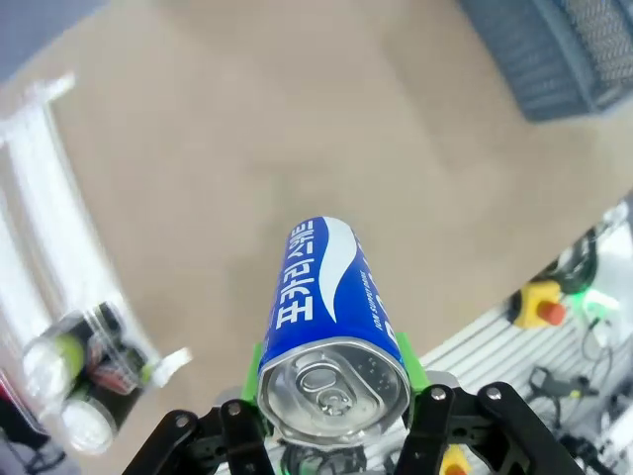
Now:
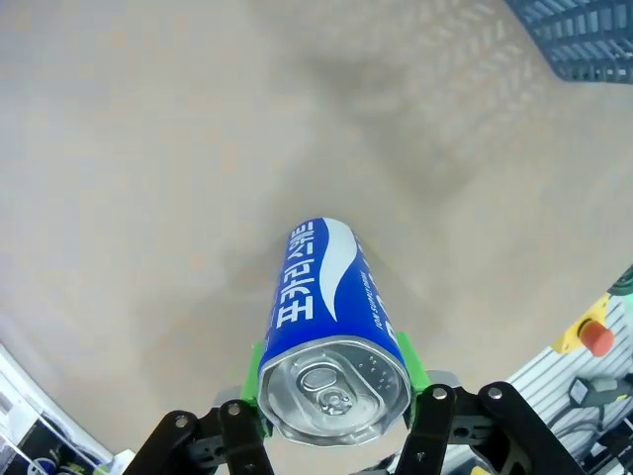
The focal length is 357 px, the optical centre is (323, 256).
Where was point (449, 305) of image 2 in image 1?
[457, 239]
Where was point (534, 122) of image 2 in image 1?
[508, 140]
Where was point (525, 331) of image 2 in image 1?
[502, 271]
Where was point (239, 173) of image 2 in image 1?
[352, 132]
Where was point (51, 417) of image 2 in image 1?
[114, 309]
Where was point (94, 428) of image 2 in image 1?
[158, 324]
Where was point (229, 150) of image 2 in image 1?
[349, 119]
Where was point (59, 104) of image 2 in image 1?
[239, 60]
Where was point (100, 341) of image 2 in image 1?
[211, 231]
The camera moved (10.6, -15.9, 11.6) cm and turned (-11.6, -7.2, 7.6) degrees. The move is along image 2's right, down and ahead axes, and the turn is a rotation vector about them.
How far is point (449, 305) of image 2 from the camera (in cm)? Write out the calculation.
In image 1: (457, 239)
Lens distortion: small
With the camera's turn undone = (457, 239) rotated by (11.6, 7.2, -7.6) degrees = (508, 139)
Disparity in y = 139 − 305 = -166 px
Pixels from centre = 139 − 256 = -117 px
Depth = (focal length × move down − pixels from centre × move ahead) / disparity = (357 × (-15.9) − (-117) × 11.6) / (-166) = (-5676.3 − (-1357.2)) / (-166) = -4319.1 / (-166) = 26.0 cm
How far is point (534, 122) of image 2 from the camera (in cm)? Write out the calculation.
In image 1: (508, 140)
Lens distortion: too large to triangulate
Depth ≈ 21.0 cm
